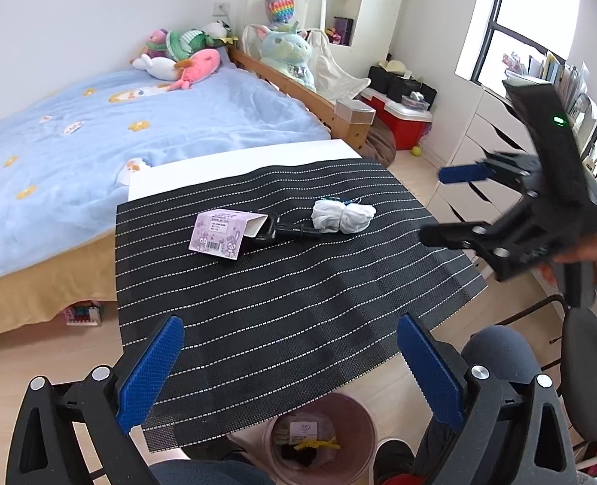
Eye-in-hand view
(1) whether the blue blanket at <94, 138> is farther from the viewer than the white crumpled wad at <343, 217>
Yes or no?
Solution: yes
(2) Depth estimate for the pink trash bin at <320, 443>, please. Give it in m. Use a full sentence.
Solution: The camera sees the pink trash bin at <320, 443> at a depth of 0.486 m.
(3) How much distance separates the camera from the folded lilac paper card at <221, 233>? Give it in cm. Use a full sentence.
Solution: The folded lilac paper card at <221, 233> sits 25.8 cm from the camera.
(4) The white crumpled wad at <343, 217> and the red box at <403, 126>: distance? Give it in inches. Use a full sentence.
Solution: The distance of the white crumpled wad at <343, 217> from the red box at <403, 126> is about 57.2 in.
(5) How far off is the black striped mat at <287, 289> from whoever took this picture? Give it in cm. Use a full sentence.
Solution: The black striped mat at <287, 289> sits 25.8 cm from the camera.
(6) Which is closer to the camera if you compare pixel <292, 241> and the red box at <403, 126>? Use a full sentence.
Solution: Between pixel <292, 241> and the red box at <403, 126>, the one closer to the camera is pixel <292, 241>.
